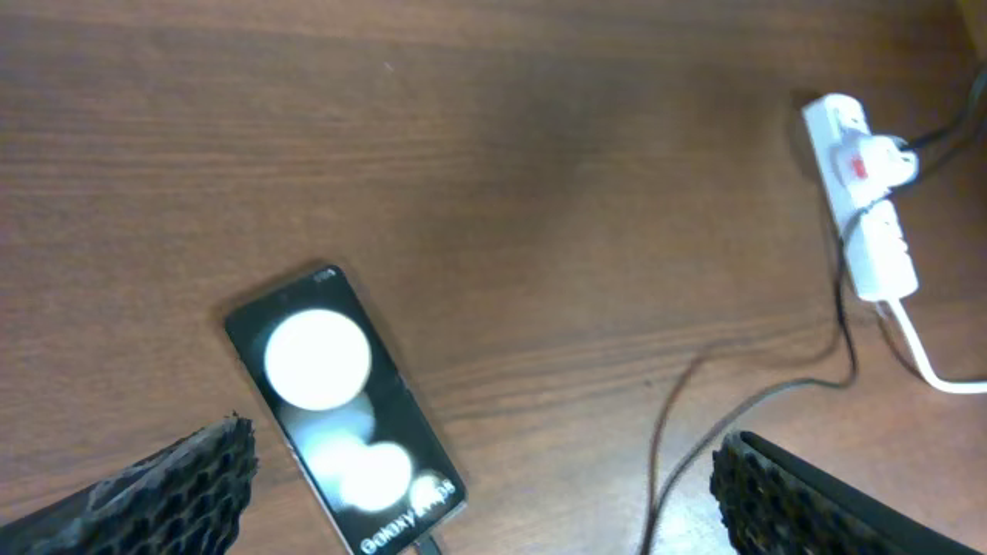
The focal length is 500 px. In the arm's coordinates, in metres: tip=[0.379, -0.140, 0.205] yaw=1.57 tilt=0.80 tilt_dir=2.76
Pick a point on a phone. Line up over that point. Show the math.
Phone: at (381, 477)
Going straight down, the gripper lands at: (359, 429)
Offset right in the picture ≈ 0.014 m
Offset up in the picture ≈ -0.026 m
Picture right, in the arm's axes = (cos(yaw), sin(yaw)) = (cos(1.57), sin(1.57)) = (0.001, 1.000)
Picture up, in the arm's axes = (-sin(yaw), cos(yaw)) = (-1.000, 0.001)
Move = offset right × picture right + offset up × picture up = 0.014 × (0.001, 1.000) + (-0.026) × (-1.000, 0.001) = (0.026, 0.014) m
Goal = tip + move = (0.379, -0.140) + (0.026, 0.014) = (0.405, -0.126) m
Distance to move = √(0.026² + 0.014²) = 0.030 m
Lined up before moving (within 0.02 m)? 0.030 ≥ 0.02, so no
